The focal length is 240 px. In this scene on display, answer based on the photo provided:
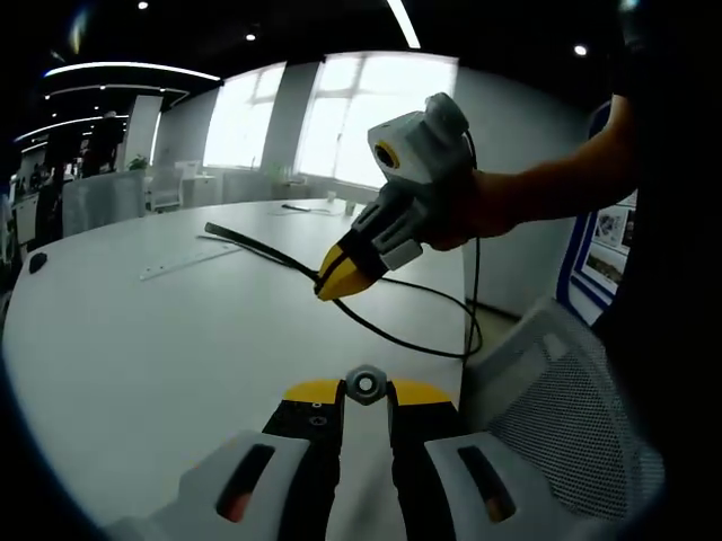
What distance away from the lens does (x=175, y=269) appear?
1.302 feet

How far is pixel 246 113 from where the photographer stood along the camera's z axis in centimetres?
305.8

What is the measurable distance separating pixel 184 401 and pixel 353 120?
3072 mm

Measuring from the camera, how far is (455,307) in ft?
1.780

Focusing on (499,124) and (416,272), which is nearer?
(416,272)

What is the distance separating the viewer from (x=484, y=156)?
197.3 centimetres

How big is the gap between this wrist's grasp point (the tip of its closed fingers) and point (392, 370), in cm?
20.9

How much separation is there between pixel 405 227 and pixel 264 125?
155.27 inches

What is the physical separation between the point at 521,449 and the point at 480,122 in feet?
8.658

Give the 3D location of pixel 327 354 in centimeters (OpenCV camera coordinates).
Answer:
(-5.1, 11.1, 31.2)

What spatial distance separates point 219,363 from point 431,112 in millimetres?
339

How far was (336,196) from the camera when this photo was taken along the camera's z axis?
9.235 feet

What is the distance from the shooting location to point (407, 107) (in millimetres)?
2187

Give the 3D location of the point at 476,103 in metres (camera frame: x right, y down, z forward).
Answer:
(1.162, -1.776, 1.813)

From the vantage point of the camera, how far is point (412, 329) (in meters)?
0.414

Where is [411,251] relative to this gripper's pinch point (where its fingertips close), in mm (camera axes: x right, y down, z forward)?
(34, -76, 77)

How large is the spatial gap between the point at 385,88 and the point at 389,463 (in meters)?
3.138

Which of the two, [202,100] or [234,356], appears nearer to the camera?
[234,356]

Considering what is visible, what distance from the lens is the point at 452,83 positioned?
1837 millimetres

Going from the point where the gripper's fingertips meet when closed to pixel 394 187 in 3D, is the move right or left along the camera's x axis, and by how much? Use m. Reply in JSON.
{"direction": "right", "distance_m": 0.026}

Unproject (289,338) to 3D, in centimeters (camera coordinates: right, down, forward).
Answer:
(-10.8, 9.3, 32.1)

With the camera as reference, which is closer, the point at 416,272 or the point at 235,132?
the point at 416,272

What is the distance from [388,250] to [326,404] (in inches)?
5.37

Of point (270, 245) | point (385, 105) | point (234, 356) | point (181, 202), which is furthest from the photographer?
point (181, 202)

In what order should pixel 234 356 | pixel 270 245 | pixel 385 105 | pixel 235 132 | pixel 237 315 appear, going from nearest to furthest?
pixel 234 356
pixel 237 315
pixel 270 245
pixel 385 105
pixel 235 132

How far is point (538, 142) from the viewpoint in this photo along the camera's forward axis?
65.05 inches

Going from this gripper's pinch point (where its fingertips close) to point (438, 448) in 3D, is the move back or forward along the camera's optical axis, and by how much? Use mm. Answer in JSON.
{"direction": "back", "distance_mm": 62}
